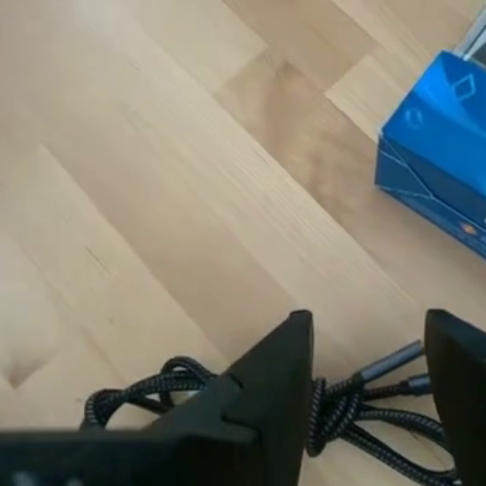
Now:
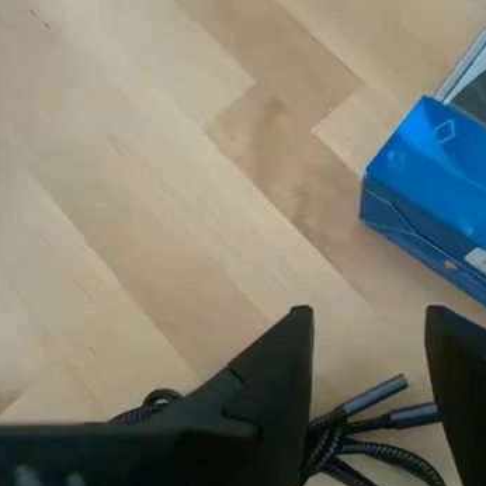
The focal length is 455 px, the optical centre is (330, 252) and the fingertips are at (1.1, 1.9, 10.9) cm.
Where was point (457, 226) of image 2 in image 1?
[477, 188]
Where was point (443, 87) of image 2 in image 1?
[463, 41]
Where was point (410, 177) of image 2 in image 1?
[428, 137]
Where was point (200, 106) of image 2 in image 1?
[209, 71]
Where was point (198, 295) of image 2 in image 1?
[213, 264]
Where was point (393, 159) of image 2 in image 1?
[411, 118]
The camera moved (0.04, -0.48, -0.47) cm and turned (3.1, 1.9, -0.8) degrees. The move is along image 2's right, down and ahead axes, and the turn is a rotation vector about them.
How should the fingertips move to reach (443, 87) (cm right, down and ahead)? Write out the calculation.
In image 1: (463, 41)
Lens distortion: small, but the point shifts too little to triangulate reliably
Depth by eye ≈ 23.6 cm
Right of the camera = (x − centre x) × depth / focal length = (443 − 330) × 23.6 / 455 = 5.9 cm
Down from the camera = (y − centre y) × depth / focal length = (87 − 252) × 23.6 / 455 = -8.6 cm
From the fingertips = (right, down, depth) − fingertips = (5.9, -8.6, 23.6) − (1.1, 1.9, 10.9) = (4.8, -10.5, 12.7) cm
Between the fingers? no
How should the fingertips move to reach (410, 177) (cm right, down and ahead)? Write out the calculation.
In image 1: (428, 137)
Lens distortion: small, but the point shifts too little to triangulate reliably
Depth by eye ≈ 19.7 cm
Right of the camera = (x − centre x) × depth / focal length = (410 − 330) × 19.7 / 455 = 3.5 cm
Down from the camera = (y − centre y) × depth / focal length = (177 − 252) × 19.7 / 455 = -3.2 cm
From the fingertips = (right, down, depth) − fingertips = (3.5, -3.2, 19.7) − (1.1, 1.9, 10.9) = (2.4, -5.1, 8.8) cm
Between the fingers? no
